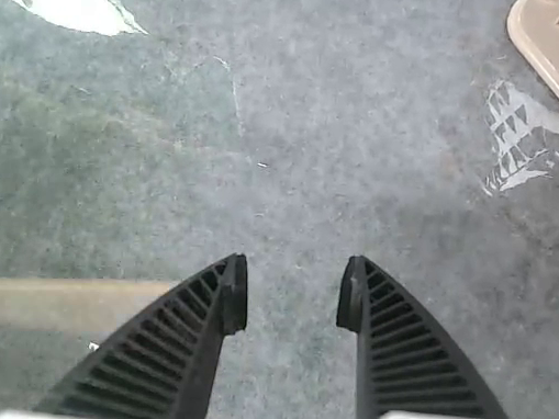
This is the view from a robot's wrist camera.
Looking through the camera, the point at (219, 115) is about 250 millimetres away.
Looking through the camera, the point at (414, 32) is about 246 millimetres away.
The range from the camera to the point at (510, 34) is 237 millimetres.
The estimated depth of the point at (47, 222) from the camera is 251 millimetres.
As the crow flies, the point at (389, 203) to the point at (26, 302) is 182 millimetres.
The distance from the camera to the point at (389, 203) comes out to 234 millimetres.
